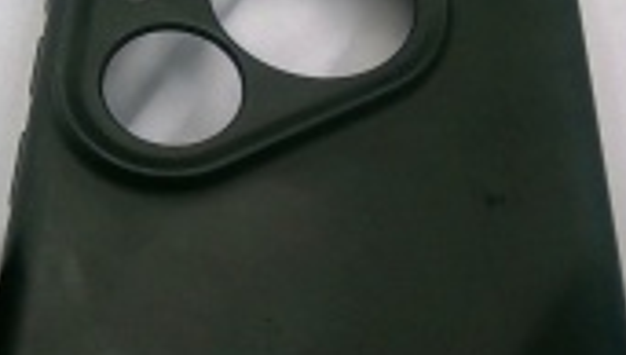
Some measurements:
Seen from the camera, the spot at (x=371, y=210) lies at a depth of 10 cm.
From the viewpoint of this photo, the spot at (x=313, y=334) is 9 cm away.
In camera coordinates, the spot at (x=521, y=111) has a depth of 11 cm.
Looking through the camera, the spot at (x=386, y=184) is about 10 cm away.
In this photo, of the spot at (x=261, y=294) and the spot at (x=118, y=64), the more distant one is the spot at (x=118, y=64).
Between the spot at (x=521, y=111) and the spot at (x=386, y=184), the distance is 2 cm.
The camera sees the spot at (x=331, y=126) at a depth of 10 cm.
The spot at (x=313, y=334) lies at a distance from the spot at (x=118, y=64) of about 5 cm.
